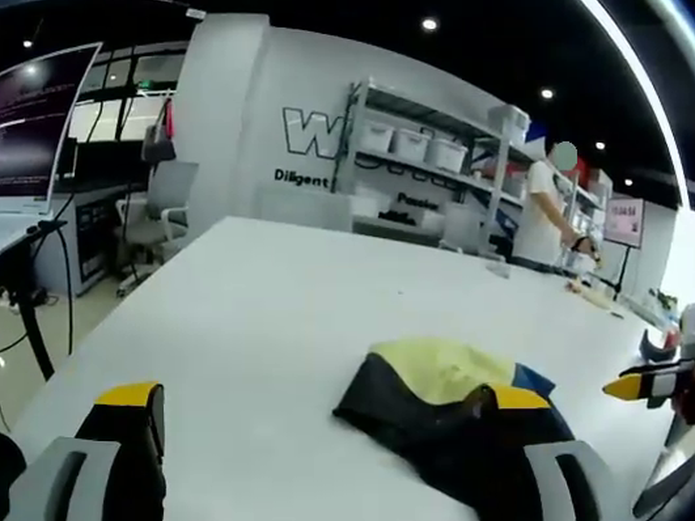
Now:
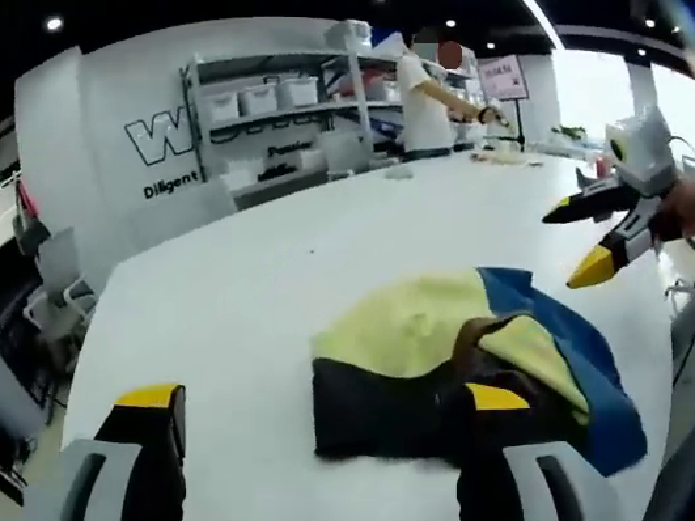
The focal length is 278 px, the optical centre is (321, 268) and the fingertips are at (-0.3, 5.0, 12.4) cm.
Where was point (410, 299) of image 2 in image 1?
[455, 354]
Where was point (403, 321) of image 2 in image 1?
[443, 365]
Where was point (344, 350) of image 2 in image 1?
[394, 359]
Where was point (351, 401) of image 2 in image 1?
[379, 390]
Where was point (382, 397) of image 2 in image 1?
[401, 400]
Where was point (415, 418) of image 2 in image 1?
[415, 425]
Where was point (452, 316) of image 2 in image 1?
[478, 377]
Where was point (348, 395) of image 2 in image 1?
[379, 385]
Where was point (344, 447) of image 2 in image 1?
[358, 416]
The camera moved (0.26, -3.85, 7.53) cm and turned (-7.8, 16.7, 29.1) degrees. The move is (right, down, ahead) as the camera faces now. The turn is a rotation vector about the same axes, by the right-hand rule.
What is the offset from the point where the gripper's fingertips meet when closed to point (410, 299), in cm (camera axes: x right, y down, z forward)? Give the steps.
Same point in image 1: (455, 354)
Lens distortion: significant, but it mostly cancels in the depth
Corrected for the turn = (455, 354) rotated by (7.8, -16.7, -29.1) degrees = (379, 261)
Shift in y = 261 - 299 = -38 px
Pixels from centre = 261 - 268 = -7 px
Depth = (focal length × move down - pixels from centre × move ahead) / shift = (278 × (-3.85) - (-7) × 7.53) / (-38) = (-1070.3 - (-52.71)) / (-38) = -1017.59 / (-38) = 26.8 cm
Right of the camera ≈ 8.9 cm
Down from the camera ≈ 3.1 cm
From the fingertips = (right, down, depth) - fingertips = (8.9, 3.1, 26.8) - (-0.3, 5.0, 12.4) = (9.2, -1.9, 14.4) cm
Between the fingers? no
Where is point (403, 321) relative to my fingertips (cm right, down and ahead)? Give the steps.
Same point in image 1: (443, 365)
Lens distortion: significant, but it mostly cancels in the depth
Corrected for the turn = (443, 365) rotated by (7.8, -16.7, -29.1) degrees = (375, 275)
Shift in y = 275 - 321 = -46 px
Pixels from centre = 275 - 268 = 7 px
Depth = (focal length × move down - pixels from centre × move ahead) / shift = (278 × (-3.85) - 7 × 7.53) / (-46) = (-1070.3 - 52.71) / (-46) = -1123.01 / (-46) = 24.4 cm
Right of the camera ≈ 7.5 cm
Down from the camera ≈ 4.8 cm
From the fingertips = (right, down, depth) - fingertips = (7.5, 4.8, 24.4) - (-0.3, 5.0, 12.4) = (7.8, -0.2, 12.0) cm
Between the fingers? no
